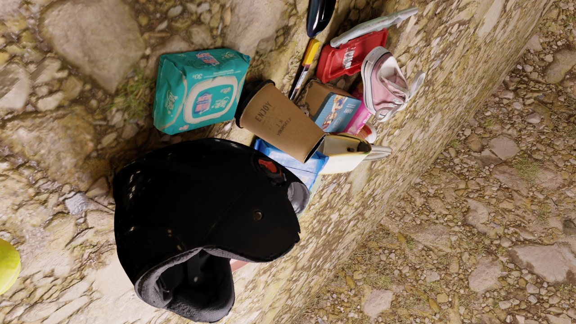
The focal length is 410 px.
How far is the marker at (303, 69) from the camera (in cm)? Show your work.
Edge pixels: (315, 39), (291, 100)
Physical span across the view ≈ 11.7 cm
Span in pixels = sqrt((315 - 291)^2 + (100 - 39)^2) = 66 px
Depth = focal length * physical span / span in pixels = 410 * 11.7 / 66 = 72.7 cm
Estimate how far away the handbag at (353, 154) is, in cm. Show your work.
Edge pixels: (321, 152), (390, 147)
Physical span across the view ≈ 15.9 cm
Span in pixels = sqrt((390 - 321)^2 + (152 - 147)^2) = 69 px
Depth = focal length * physical span / span in pixels = 410 * 15.9 / 69 = 94.5 cm
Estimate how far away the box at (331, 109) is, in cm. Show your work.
Edge pixels: (302, 91), (349, 122)
Physical span across the view ≈ 11.7 cm
Span in pixels = sqrt((349 - 302)^2 + (122 - 91)^2) = 56 px
Depth = focal length * physical span / span in pixels = 410 * 11.7 / 56 = 85.7 cm
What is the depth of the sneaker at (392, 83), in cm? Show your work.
Edge pixels: (396, 60), (366, 107)
Physical span across the view ≈ 11.7 cm
Span in pixels = sqrt((396 - 366)^2 + (107 - 60)^2) = 56 px
Depth = focal length * physical span / span in pixels = 410 * 11.7 / 56 = 85.7 cm
